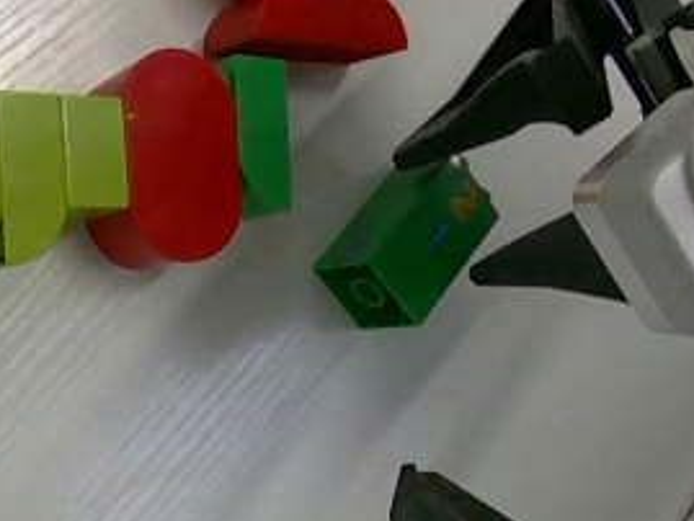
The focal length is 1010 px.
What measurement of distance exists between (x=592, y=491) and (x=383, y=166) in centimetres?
17.3

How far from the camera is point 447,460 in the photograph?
398 millimetres

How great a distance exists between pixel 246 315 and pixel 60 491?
0.09 meters

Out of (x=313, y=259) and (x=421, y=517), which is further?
(x=313, y=259)

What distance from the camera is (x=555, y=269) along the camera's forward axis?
343 mm

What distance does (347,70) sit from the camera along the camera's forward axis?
385mm

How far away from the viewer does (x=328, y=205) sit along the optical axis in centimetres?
37.3

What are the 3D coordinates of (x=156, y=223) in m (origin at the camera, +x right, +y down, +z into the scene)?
(-0.056, -0.011, 0.293)

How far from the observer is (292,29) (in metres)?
0.33

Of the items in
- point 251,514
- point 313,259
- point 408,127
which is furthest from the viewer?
point 408,127

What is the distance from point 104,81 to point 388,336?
14.1 centimetres

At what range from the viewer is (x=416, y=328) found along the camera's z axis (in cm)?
39.4

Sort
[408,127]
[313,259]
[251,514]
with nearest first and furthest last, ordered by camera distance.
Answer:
[251,514] → [313,259] → [408,127]

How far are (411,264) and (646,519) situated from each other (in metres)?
0.20

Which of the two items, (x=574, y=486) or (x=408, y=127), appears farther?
(x=574, y=486)

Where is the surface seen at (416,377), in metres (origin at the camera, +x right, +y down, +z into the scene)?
(0.026, 0.045, 0.392)

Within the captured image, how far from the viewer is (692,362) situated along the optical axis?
499mm

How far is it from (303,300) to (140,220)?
8.8 centimetres

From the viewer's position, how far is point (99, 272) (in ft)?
1.03

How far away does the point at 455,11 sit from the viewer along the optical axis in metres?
0.42

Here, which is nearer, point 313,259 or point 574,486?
point 313,259

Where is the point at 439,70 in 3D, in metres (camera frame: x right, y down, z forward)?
(0.034, -0.073, 0.414)
